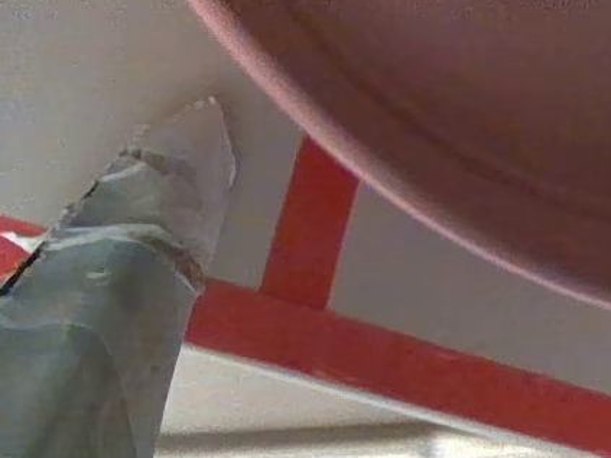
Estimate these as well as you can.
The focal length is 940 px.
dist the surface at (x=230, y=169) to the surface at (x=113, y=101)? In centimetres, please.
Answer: ~1.9 cm
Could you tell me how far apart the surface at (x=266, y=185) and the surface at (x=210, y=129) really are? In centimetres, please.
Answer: ~1.3 cm
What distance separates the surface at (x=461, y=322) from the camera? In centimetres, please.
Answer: ~13.8 cm
